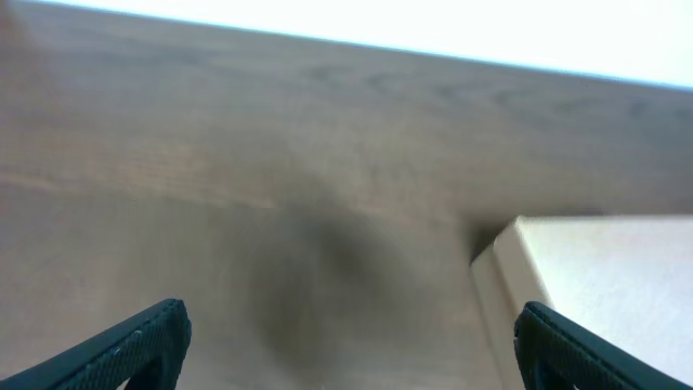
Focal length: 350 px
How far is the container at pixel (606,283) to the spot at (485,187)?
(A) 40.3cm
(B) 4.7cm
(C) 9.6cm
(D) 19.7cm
D
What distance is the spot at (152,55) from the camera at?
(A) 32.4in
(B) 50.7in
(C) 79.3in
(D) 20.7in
D
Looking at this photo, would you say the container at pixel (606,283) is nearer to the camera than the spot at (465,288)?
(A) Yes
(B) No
A
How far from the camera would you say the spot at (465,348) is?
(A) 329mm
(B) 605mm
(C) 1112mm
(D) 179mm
A
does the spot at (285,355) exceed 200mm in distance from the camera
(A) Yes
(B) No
A
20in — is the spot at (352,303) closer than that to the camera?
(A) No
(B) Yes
B
